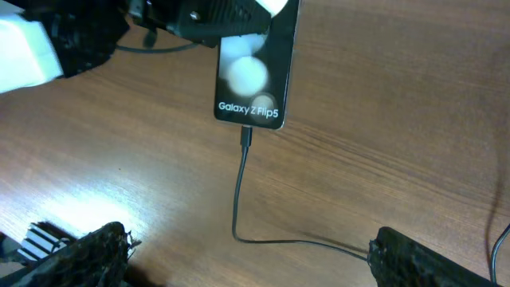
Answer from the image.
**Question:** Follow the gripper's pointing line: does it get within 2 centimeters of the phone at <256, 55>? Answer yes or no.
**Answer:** no

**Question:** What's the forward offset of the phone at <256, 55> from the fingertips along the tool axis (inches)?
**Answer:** 6.3

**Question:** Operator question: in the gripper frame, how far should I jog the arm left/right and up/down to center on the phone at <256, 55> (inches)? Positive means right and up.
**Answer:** 0.1, 1.9

